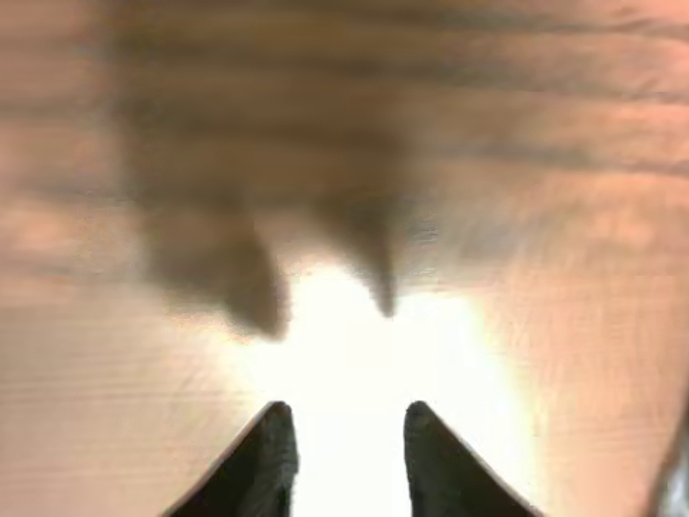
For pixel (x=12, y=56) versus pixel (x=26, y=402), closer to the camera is pixel (x=12, y=56).
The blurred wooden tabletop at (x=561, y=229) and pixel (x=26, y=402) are 0.134 metres apart.
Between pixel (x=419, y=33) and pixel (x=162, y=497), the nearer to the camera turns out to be pixel (x=419, y=33).
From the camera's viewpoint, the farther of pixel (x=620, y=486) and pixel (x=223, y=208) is pixel (x=620, y=486).
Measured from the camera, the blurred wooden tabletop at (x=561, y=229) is 0.105 metres away.
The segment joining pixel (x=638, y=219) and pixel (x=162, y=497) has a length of 0.141 metres.
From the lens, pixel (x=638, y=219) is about 0.105 metres away.
